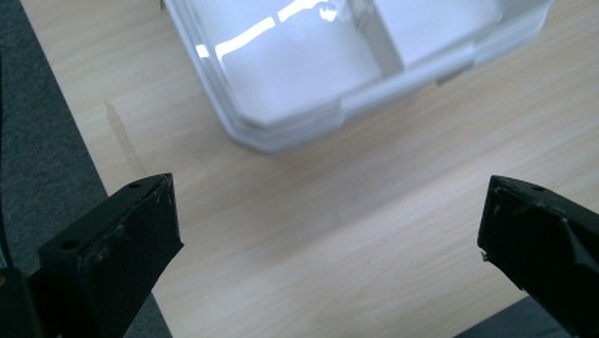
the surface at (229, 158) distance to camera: 11 in
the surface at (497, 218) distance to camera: 3 in
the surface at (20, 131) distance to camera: 33 in
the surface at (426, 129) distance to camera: 11 in
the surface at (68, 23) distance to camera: 10 in
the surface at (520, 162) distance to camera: 11 in
